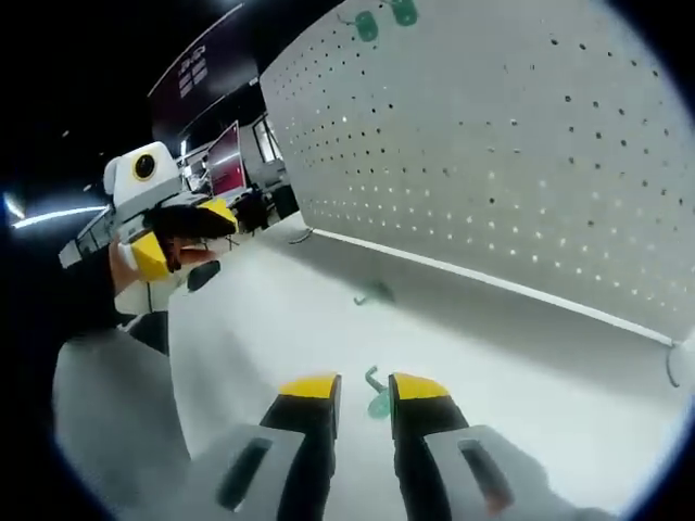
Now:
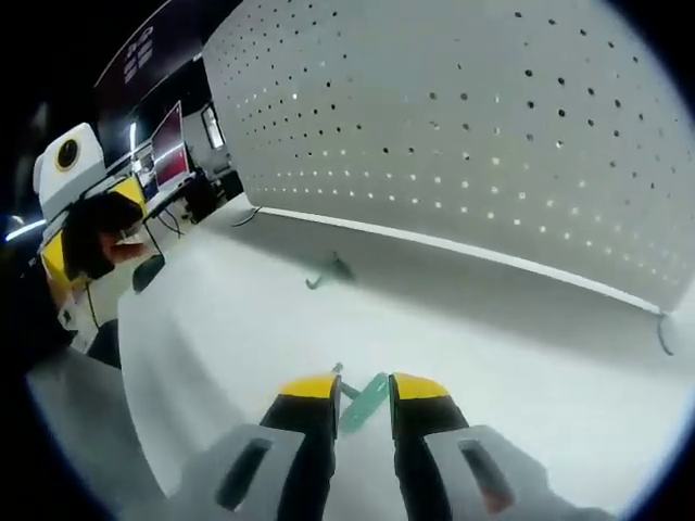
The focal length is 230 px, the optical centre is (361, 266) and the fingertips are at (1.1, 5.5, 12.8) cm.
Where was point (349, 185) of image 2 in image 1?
[396, 218]
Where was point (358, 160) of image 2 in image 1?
[404, 196]
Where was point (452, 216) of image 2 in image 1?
[480, 251]
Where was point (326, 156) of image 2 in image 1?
[375, 188]
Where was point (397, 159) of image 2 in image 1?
[436, 199]
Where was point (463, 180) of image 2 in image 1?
[490, 220]
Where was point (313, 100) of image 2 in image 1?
[360, 124]
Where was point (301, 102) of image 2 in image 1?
[350, 125]
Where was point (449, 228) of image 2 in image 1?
[477, 260]
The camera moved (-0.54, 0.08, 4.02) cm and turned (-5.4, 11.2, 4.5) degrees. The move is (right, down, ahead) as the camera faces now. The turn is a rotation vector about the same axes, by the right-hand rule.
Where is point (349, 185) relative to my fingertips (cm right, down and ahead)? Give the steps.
Same point in image 1: (396, 218)
Lens distortion: small
Corrected for the turn = (396, 218) rotated by (5.4, -11.2, -4.5) degrees = (346, 194)
Parallax in y = 194 - 185 = 9 px, too small to triangulate
Depth by eye: about 25.0 cm
Right of the camera: about -1.4 cm
Down from the camera: about -9.2 cm
From the fingertips = (right, down, depth) - fingertips = (-1.4, -9.2, 25.0) - (1.1, 5.5, 12.8) = (-2.5, -14.7, 12.2) cm
If I closed now, would that point be between the fingertips? no
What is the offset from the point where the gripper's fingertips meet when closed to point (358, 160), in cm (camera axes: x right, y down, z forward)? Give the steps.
Same point in image 1: (404, 196)
Lens distortion: too large to triangulate
Depth by eye: about 22.0 cm
Right of the camera: about -0.2 cm
Down from the camera: about -11.0 cm
From the fingertips = (right, down, depth) - fingertips = (-0.2, -11.0, 22.0) - (1.1, 5.5, 12.8) = (-1.3, -16.5, 9.2) cm
If I closed now, would that point be between the fingertips? no
